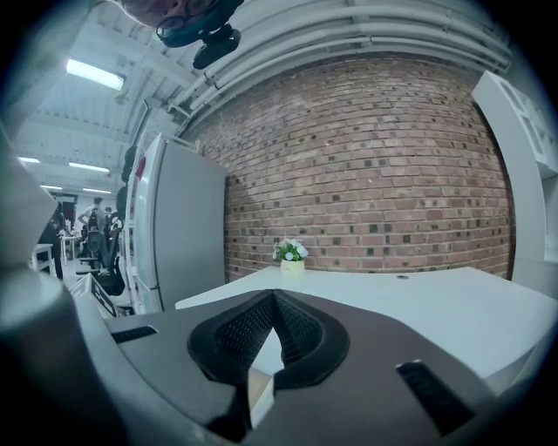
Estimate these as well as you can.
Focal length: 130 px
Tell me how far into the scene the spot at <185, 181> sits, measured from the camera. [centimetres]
It's 66.0 cm away.
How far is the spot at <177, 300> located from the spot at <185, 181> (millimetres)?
About 692 mm.
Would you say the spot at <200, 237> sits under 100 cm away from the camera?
yes
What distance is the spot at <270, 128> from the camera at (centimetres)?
Estimated at 85.4 cm.
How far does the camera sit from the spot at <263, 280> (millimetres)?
I'd say 567 mm.
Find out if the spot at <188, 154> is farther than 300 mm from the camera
yes
